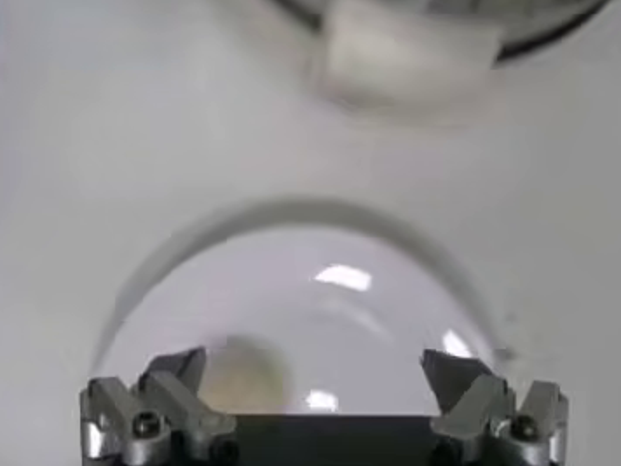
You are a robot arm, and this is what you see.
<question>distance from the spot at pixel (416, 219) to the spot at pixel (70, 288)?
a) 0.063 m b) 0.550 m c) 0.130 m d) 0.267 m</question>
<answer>d</answer>
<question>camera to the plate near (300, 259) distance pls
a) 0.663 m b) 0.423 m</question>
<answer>b</answer>
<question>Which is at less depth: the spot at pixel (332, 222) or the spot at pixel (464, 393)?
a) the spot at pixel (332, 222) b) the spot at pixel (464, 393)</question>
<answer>b</answer>
